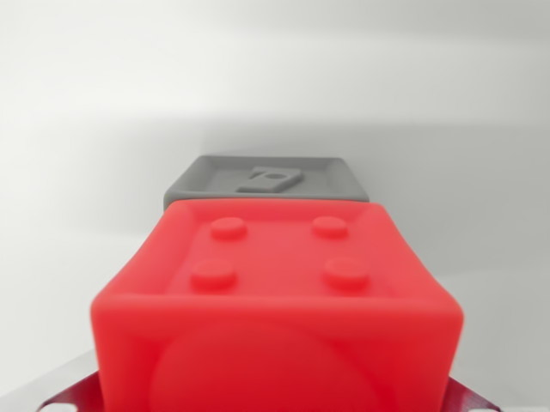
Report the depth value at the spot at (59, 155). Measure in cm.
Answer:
Approximately 16.3 centimeters
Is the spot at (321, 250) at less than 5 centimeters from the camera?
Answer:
No
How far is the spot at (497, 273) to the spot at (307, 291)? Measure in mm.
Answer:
Approximately 135 millimeters
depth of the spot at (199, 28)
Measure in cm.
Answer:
Approximately 15.0 centimeters
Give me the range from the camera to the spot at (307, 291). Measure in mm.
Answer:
Approximately 70 millimeters
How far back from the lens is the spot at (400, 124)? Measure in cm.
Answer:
Approximately 15.9 centimeters
